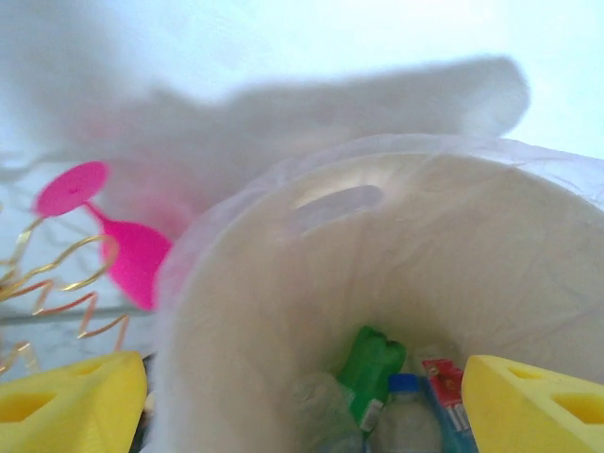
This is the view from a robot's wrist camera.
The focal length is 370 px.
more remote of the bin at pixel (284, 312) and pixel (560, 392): bin at pixel (284, 312)
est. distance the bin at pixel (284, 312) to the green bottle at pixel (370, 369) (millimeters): 130
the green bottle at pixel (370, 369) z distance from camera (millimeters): 402
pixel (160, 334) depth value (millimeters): 216
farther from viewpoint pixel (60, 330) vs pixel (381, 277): pixel (60, 330)
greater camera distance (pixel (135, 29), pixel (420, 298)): pixel (420, 298)
